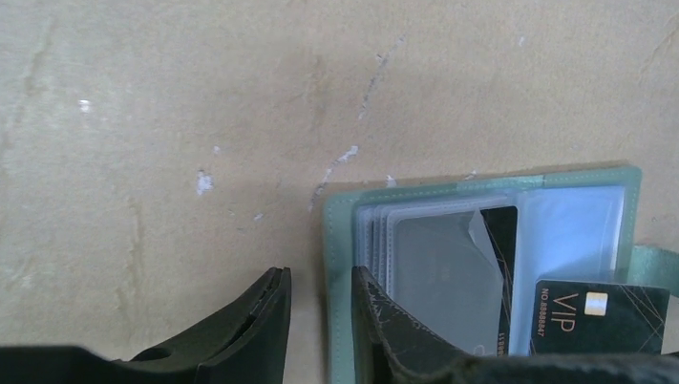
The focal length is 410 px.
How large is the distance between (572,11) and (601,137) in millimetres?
58

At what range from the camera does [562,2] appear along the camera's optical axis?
17.4cm

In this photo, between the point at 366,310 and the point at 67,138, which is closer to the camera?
the point at 366,310

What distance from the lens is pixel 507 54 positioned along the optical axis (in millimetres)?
170

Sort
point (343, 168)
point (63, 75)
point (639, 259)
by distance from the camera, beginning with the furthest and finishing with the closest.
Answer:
point (639, 259) → point (343, 168) → point (63, 75)

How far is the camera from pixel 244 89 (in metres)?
0.143

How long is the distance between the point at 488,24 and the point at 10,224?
0.185 meters

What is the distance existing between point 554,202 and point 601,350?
0.234ft

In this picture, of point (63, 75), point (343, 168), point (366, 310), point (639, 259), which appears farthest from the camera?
point (639, 259)

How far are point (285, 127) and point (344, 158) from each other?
25mm

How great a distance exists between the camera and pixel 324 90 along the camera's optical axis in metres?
0.151

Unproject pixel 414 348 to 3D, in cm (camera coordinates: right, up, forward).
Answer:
(1.4, -2.9, 7.5)

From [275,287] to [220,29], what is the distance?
8.6cm

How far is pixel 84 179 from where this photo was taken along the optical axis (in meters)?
0.133

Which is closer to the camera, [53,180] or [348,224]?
[53,180]

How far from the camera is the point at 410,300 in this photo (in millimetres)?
160

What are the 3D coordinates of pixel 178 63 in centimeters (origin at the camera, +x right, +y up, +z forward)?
(-5.3, 4.2, 13.6)

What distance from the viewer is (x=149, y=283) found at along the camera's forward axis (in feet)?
0.473

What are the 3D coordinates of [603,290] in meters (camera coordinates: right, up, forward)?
(0.118, -0.044, 0.181)

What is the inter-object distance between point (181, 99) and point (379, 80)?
0.233 feet

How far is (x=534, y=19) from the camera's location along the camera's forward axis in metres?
0.171

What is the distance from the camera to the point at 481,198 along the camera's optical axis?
171 millimetres
